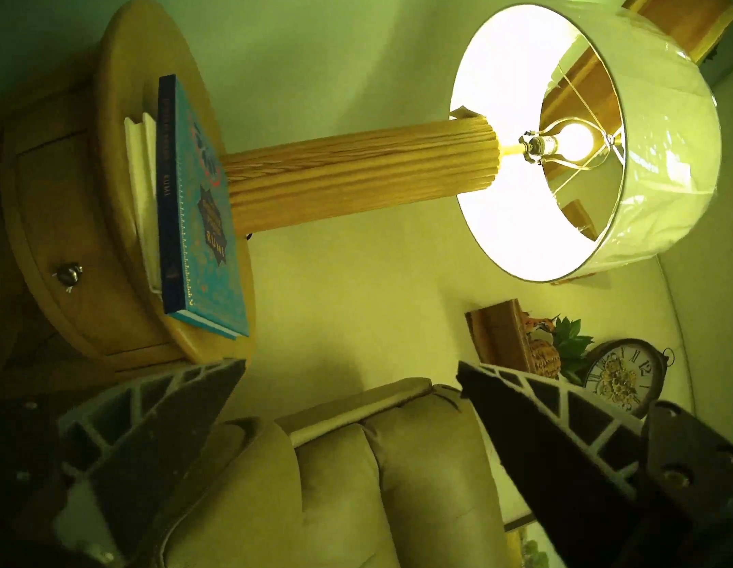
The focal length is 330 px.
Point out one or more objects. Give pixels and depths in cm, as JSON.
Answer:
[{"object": "blue book", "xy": [201, 223], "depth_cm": 25.7}]

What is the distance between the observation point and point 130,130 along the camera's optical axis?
0.689ft

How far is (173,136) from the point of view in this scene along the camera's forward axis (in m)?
0.227

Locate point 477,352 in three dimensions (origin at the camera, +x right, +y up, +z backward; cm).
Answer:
(44.2, -27.0, -130.7)

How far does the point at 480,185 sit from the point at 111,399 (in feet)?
1.771

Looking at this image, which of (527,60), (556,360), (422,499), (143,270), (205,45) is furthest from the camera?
(556,360)

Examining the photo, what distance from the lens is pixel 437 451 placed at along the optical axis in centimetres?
72.5

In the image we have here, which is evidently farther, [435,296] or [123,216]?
[435,296]

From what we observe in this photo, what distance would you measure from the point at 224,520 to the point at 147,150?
0.312 meters

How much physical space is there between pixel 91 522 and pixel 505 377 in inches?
3.97

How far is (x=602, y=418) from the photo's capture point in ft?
0.226

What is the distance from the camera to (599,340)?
55.05 inches

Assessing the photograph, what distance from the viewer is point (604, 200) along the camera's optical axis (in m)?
1.558

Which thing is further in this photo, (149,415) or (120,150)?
(120,150)

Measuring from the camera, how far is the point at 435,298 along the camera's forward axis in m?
1.336

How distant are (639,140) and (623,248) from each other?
0.153 m

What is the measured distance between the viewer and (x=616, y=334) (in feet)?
4.648

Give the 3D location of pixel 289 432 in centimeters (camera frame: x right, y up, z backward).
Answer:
(-15.9, -31.3, -67.8)
